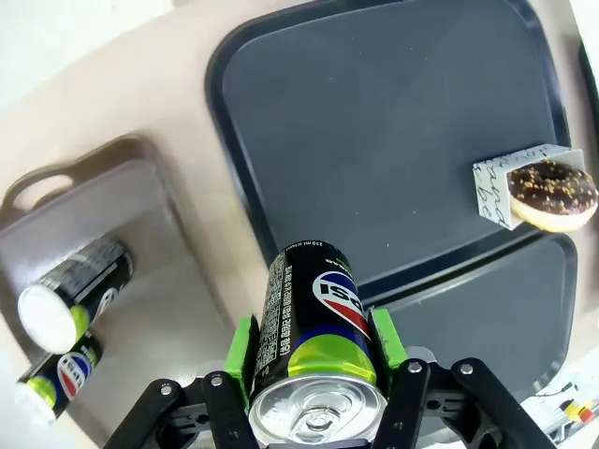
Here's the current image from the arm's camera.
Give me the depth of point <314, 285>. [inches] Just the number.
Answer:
6.3
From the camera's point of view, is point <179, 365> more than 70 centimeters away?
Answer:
No.
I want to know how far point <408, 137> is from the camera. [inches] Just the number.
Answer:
11.0
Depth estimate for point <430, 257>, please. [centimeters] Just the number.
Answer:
31.3
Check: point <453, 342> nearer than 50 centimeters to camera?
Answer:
Yes.
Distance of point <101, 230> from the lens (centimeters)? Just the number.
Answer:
28.5
